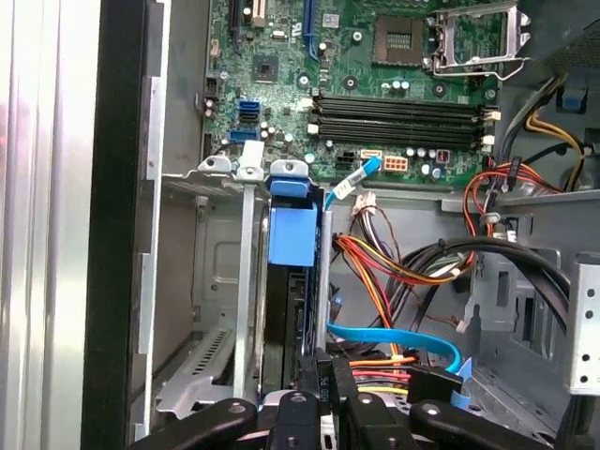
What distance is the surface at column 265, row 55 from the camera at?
Around 12.1in.

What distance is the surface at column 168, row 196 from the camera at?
Around 9.5in.

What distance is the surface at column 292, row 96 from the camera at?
Around 12.2in.

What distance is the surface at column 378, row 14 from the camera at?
Around 12.1in.

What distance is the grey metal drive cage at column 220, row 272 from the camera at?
Around 12.9in.

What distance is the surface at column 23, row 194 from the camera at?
Around 12.8in.

